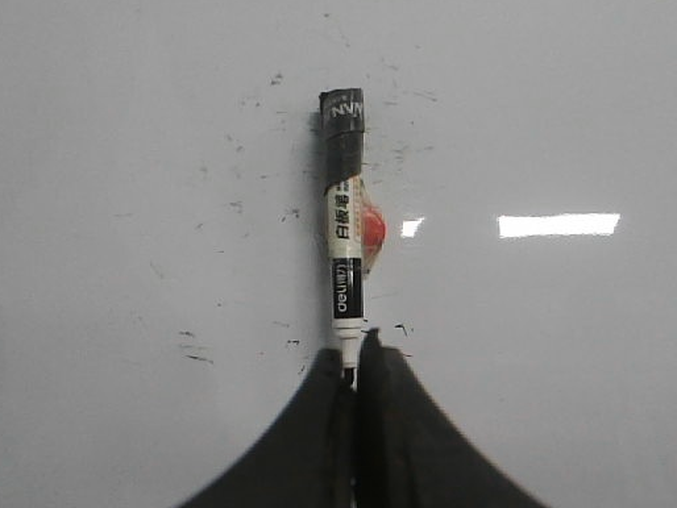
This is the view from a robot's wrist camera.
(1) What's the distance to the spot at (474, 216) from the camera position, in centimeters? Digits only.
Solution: 32.5
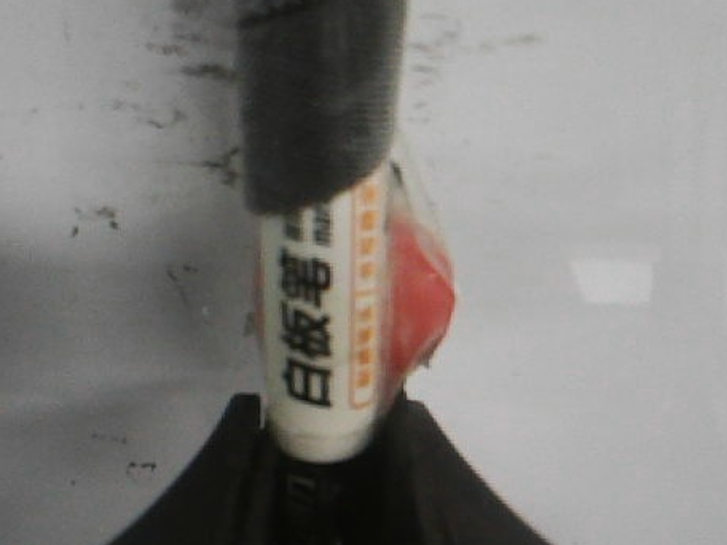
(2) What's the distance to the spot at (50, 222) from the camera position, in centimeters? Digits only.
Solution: 13.5
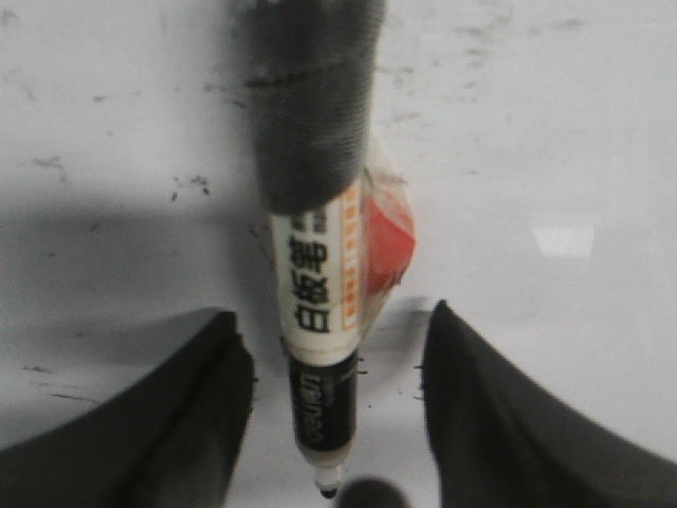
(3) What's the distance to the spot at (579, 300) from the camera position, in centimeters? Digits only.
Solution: 13.3
